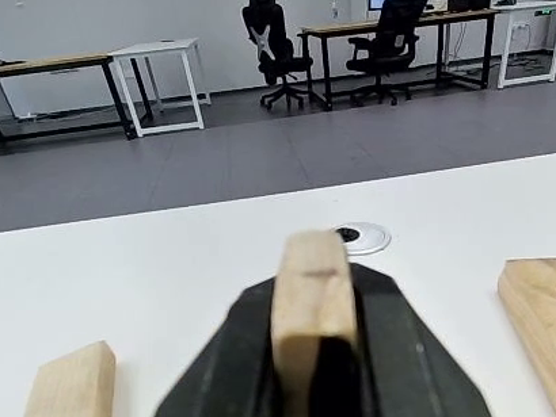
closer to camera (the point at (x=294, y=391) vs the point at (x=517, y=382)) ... The point at (x=294, y=391)
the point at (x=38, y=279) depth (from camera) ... 33.9 cm
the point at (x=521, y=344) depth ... 21.1 cm
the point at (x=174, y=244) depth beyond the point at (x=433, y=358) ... 30.4 cm
